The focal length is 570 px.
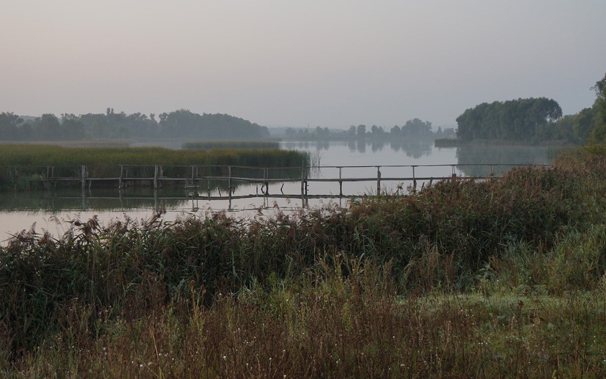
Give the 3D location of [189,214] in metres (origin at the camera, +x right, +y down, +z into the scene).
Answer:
(-1.83, 0.41, 9.19)

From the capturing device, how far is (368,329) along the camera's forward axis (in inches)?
154

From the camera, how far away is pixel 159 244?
794cm

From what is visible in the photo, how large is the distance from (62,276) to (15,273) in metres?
0.52

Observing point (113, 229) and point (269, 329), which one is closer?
point (269, 329)

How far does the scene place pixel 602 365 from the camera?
347cm

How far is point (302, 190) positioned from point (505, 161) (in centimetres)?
4188

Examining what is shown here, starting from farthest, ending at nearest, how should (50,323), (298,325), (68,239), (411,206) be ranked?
(411,206)
(68,239)
(50,323)
(298,325)

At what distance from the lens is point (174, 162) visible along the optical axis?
37756 mm

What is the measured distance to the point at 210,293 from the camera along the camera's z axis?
7.61m

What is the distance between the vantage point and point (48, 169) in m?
32.4

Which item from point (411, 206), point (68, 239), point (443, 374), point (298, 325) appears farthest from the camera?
point (411, 206)

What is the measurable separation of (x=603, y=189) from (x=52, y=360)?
13434mm

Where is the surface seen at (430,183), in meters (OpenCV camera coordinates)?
(3.08, -0.14, 13.80)

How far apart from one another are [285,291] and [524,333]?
2835mm

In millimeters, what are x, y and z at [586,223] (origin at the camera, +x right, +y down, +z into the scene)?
(5256, 628, 10593)

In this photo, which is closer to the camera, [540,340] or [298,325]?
[540,340]

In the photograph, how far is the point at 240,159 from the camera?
4136cm

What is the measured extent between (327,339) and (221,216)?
527 centimetres

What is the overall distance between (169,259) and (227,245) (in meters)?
0.89

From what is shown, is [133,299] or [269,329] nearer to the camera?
[269,329]

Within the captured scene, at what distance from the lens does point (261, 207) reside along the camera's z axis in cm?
1043

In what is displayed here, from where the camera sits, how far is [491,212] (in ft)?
34.2
